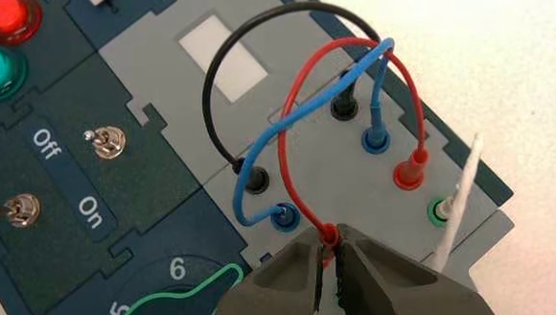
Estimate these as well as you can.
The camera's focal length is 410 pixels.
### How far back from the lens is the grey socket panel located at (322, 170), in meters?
approximately 0.182 m

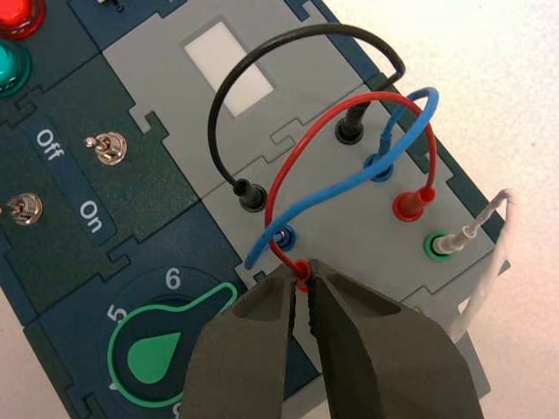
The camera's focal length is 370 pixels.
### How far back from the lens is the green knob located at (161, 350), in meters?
approximately 0.144 m

